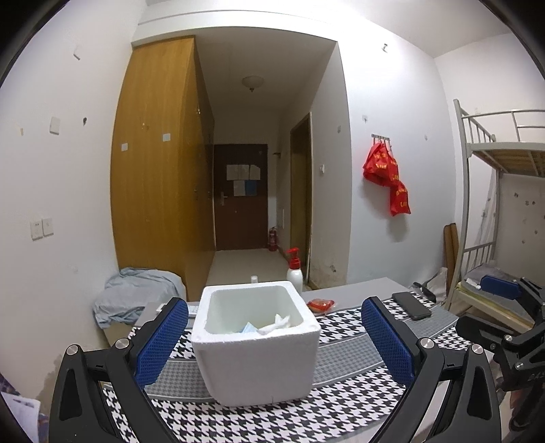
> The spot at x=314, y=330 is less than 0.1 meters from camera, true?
No.
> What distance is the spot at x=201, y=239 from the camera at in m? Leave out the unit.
2.39
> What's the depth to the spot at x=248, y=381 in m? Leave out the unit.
0.25
